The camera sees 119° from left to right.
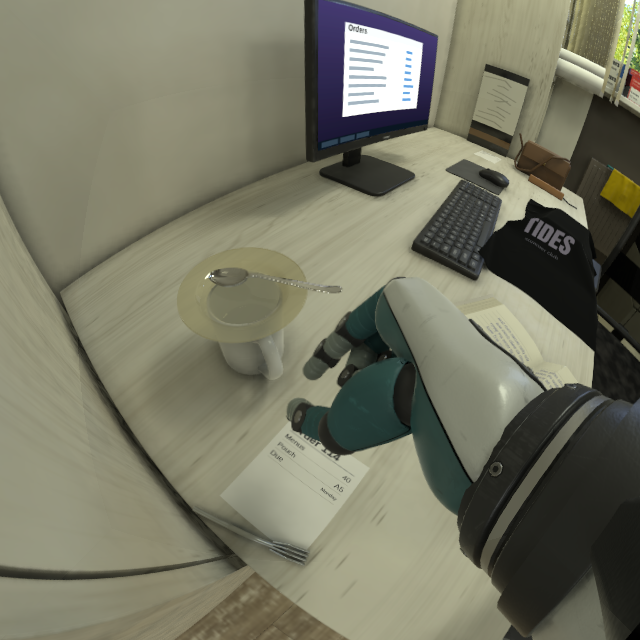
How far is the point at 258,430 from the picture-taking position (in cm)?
31.3

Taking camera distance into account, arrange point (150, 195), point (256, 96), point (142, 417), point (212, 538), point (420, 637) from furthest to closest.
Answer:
point (256, 96) → point (150, 195) → point (142, 417) → point (212, 538) → point (420, 637)

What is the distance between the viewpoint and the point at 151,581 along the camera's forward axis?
9.3 centimetres

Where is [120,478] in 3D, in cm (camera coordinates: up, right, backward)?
(-11.8, -14.9, -17.5)

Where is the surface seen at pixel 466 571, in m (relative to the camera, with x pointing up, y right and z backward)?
(-0.256, 0.149, -0.215)

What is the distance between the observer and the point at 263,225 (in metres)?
0.56

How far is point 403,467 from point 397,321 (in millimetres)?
244

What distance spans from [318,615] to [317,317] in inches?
14.09

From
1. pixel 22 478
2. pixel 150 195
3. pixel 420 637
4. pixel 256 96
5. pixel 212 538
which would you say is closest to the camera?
pixel 22 478

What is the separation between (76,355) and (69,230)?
0.24m

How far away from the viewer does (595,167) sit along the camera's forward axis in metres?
1.10

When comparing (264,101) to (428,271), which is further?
(264,101)

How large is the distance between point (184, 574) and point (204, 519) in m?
0.13

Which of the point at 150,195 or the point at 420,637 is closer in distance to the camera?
the point at 420,637

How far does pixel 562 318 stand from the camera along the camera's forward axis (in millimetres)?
453

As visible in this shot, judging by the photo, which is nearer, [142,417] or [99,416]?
[99,416]

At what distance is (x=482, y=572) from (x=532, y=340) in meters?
0.34

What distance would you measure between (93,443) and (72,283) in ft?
1.38

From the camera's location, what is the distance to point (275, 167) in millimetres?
722

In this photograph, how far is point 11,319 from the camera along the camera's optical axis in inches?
5.83

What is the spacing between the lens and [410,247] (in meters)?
0.54

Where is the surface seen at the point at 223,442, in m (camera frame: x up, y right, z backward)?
(-0.131, -0.103, -0.301)

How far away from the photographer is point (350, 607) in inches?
7.75
